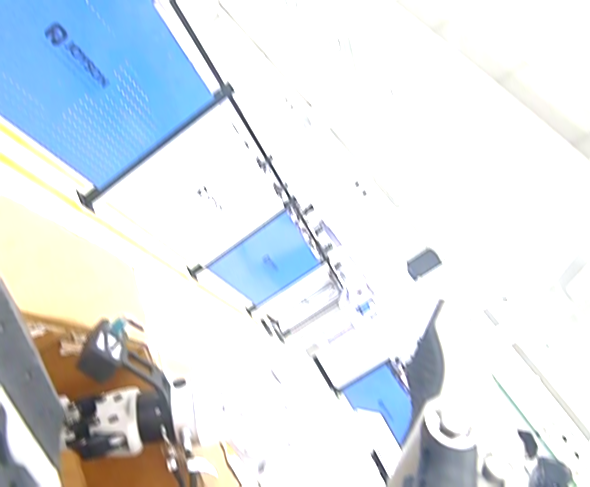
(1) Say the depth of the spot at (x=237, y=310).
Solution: 15.8ft
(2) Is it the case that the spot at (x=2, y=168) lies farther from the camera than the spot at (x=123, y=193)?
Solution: No
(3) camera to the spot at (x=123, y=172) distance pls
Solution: 8.9ft
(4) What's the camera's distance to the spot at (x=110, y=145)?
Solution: 8.3ft
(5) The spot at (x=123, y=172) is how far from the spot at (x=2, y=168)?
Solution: 2.6ft
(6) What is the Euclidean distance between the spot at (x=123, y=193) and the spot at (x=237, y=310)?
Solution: 7.5ft
